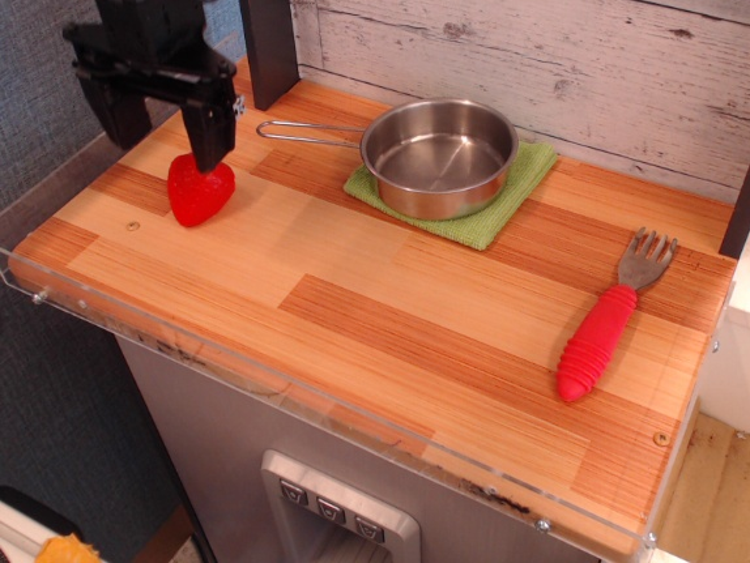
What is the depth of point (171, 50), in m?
0.402
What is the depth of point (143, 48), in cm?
39.0
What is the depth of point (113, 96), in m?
0.431
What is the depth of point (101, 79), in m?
0.419
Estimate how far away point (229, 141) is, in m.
0.442
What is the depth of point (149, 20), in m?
0.380
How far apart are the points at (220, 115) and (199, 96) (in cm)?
1.5
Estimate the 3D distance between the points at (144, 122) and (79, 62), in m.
0.049
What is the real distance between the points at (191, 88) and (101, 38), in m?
0.054
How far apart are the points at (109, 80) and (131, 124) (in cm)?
3.3
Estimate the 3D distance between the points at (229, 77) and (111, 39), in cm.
6.2
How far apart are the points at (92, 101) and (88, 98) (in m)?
0.002
